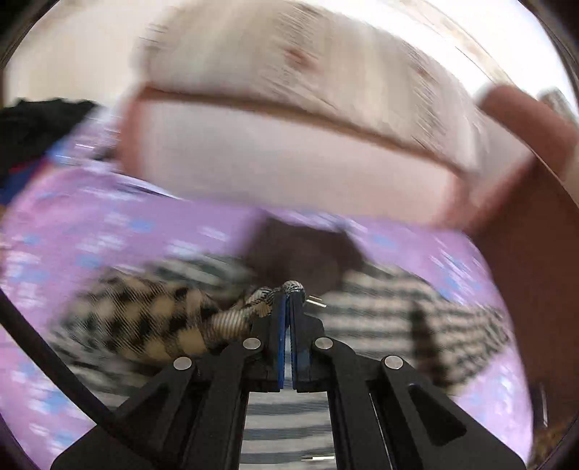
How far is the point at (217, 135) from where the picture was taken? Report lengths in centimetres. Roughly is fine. Around 31 centimeters
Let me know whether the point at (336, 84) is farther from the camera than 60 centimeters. No
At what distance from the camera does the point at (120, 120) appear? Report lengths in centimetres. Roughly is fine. Around 29 centimeters
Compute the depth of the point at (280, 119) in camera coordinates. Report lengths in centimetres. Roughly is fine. Around 31 centimeters
